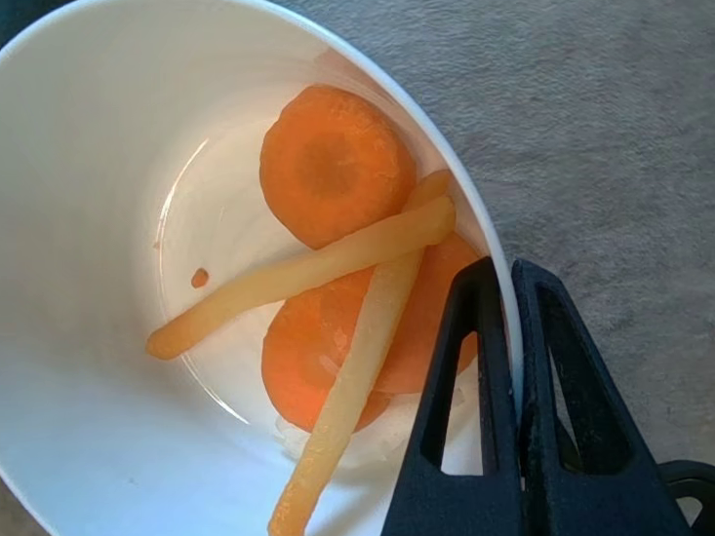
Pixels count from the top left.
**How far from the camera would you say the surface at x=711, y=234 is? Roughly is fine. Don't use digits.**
sixty-eight centimetres

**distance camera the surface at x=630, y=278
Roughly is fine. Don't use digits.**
seventy-two centimetres

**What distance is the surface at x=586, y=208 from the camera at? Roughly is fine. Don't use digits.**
seventy-two centimetres

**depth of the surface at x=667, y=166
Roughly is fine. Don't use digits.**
sixty-seven centimetres

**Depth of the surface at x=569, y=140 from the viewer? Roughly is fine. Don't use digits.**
seventy centimetres

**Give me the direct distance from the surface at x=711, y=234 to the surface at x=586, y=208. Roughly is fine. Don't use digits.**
fifteen centimetres

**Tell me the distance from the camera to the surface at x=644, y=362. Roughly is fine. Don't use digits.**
seventy-four centimetres

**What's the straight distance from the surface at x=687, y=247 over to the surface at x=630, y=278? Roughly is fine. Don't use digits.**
seven centimetres

